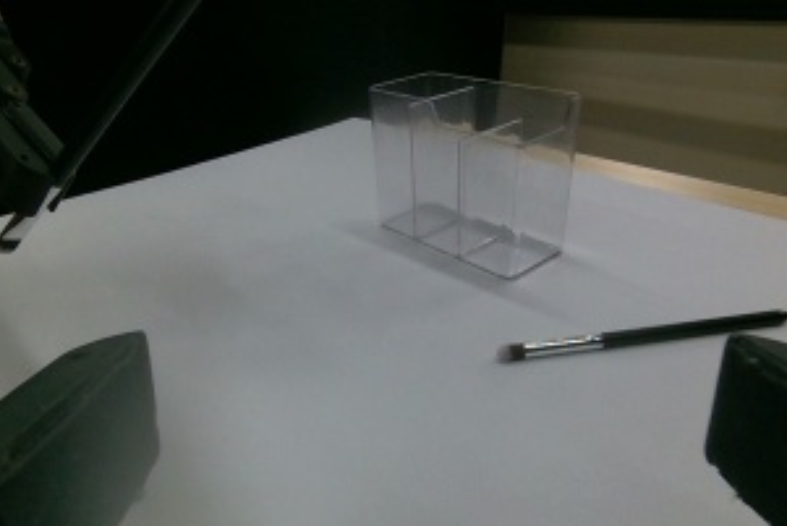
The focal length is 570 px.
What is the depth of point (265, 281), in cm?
37.1
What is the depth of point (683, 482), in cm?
21.4
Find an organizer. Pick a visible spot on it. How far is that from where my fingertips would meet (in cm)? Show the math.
Where the fingertips would meet: pixel (423, 346), depth ≈ 11.2 cm
Organizer: pixel (474, 137), depth ≈ 32.0 cm
Forward = object depth − fingertip depth = 32.0 − 11.2 = 20.8 cm
Right of the fingertips ≈ 4.6 cm
Down from the fingertips ≈ -10.5 cm
Distance = √(forward² + right² + down²) = √(20.8² + 4.6² + (-10.5)²) = 23.7 cm
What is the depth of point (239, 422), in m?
0.261
